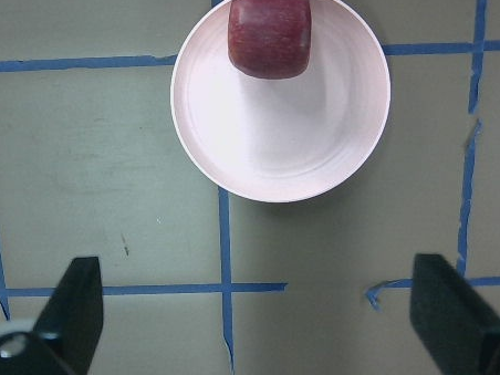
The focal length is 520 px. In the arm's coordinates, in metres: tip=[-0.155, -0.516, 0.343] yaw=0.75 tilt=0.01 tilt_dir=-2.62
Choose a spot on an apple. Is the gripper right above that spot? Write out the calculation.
Apple: at (269, 17)
Where the gripper would land: (243, 111)
Gap right in the picture ≈ 0.021 m
Gap up in the picture ≈ 0.084 m
Picture right, in the arm's axes = (cos(yaw), sin(yaw)) = (cos(0.75), sin(0.75)) = (0.732, 0.682)
Picture up, in the arm's axes = (-sin(yaw), cos(yaw)) = (-0.682, 0.732)
Move = gap right × picture right + gap up × picture up = 0.021 × (0.732, 0.682) + 0.084 × (-0.682, 0.732) = (-0.042, 0.076) m
Target = tip + move = (-0.155, -0.516) + (-0.042, 0.076) = (-0.197, -0.440) m
Length of the move = √((-0.042)² + 0.076²) = 0.087 m
Lined up (within 0.02 m)? 0.087 ≥ 0.02, so no
